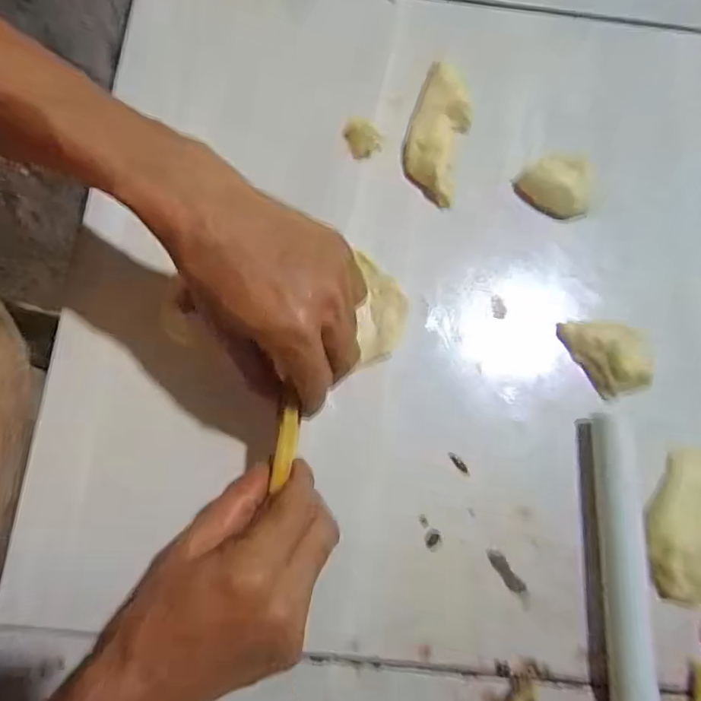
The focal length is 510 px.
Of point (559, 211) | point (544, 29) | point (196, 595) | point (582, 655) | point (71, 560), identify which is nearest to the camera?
point (196, 595)

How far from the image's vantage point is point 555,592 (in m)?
0.330

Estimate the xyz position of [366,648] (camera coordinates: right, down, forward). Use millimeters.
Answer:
(10, 185, 318)

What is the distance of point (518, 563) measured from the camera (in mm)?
333

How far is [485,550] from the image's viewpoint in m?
0.336

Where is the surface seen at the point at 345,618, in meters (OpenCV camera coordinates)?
(-0.003, 0.166, 0.319)

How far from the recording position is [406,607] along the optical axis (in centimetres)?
32.6

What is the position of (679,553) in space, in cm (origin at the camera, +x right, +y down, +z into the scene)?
(20.8, 12.8, 32.4)

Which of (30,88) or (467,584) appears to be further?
(467,584)

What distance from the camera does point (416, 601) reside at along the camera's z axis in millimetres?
327

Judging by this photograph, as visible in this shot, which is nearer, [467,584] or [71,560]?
[71,560]

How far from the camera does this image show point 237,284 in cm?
23.9

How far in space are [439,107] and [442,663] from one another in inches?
15.19

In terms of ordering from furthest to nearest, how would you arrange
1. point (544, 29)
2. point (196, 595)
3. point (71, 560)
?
point (544, 29)
point (71, 560)
point (196, 595)

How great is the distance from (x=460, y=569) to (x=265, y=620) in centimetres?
15.4

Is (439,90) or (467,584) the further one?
(439,90)

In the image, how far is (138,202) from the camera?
0.246 m

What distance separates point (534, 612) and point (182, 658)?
0.218 metres

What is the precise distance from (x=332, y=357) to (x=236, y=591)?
0.118 m

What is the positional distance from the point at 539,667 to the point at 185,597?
0.226 m

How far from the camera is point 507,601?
32.8 cm

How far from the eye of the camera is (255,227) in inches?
9.71

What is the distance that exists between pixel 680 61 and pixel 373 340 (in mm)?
348
